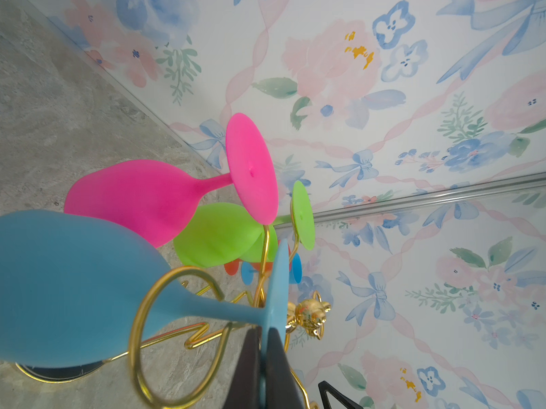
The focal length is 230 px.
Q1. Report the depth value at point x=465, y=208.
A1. 77.8 cm

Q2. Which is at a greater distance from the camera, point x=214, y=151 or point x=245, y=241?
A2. Point x=214, y=151

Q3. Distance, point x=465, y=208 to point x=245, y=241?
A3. 82.5 cm

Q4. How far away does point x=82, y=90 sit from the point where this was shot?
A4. 35.1 cm

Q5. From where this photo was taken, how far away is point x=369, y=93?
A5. 48.2 cm

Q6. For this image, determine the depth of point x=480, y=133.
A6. 58.2 cm

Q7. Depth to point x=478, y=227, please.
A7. 74.3 cm

